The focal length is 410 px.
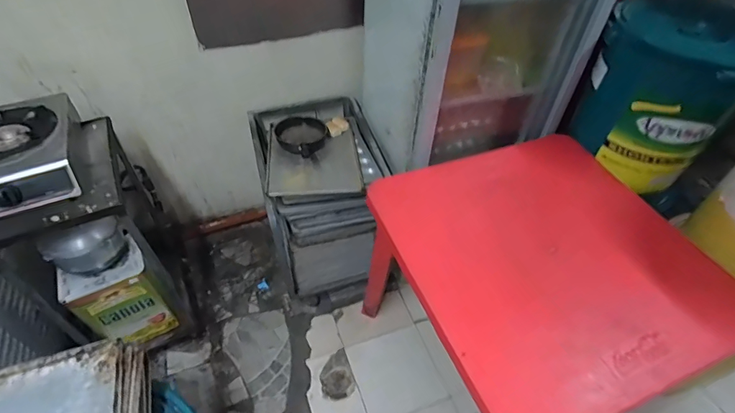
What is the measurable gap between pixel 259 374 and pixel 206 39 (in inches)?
48.81

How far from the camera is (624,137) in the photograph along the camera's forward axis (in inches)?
47.55

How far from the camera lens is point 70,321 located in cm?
122.8

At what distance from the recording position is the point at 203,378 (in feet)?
4.845

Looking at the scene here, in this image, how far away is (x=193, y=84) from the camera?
4.780 feet

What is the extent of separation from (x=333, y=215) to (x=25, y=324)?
0.947m

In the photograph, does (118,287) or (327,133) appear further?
(327,133)

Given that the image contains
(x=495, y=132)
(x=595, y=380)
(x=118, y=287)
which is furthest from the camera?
(x=495, y=132)

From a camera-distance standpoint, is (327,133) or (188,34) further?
(327,133)

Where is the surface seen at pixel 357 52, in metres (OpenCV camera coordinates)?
(-0.036, -0.575, 1.525)

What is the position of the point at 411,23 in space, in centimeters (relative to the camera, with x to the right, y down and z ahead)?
(11.8, -49.5, 110.7)

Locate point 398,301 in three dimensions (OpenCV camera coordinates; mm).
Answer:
(126, 389, 1683)

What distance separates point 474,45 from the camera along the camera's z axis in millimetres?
1266

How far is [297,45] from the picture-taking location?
4.894 ft

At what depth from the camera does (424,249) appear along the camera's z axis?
1044mm

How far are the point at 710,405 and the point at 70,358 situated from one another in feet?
6.021

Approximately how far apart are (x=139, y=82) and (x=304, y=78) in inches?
22.33

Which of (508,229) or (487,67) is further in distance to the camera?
(487,67)

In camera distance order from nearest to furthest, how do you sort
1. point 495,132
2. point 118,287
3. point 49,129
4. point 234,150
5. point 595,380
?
point 595,380, point 49,129, point 118,287, point 495,132, point 234,150

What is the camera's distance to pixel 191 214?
181.2 centimetres

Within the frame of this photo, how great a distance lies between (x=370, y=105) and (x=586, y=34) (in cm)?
73.3

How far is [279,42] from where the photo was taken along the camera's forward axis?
1.473 metres

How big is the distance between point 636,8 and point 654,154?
0.413 meters
